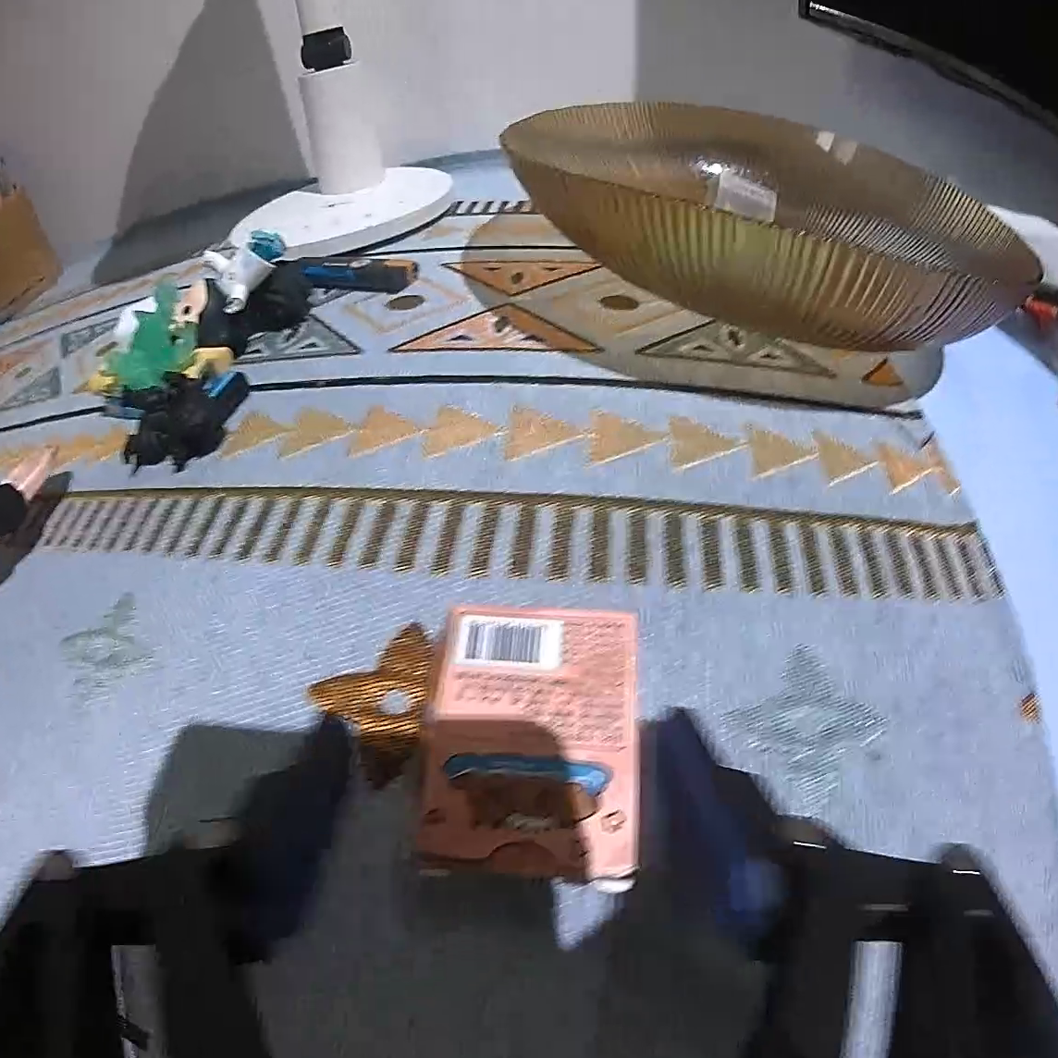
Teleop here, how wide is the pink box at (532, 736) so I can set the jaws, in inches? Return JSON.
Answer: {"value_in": 1.7}
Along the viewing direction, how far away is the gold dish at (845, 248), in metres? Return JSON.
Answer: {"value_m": 0.120}
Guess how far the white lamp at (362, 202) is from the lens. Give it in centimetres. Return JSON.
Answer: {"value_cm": 30.8}
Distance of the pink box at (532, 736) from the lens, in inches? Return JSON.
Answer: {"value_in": 4.4}
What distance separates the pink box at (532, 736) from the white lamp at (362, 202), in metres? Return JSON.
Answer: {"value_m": 0.351}
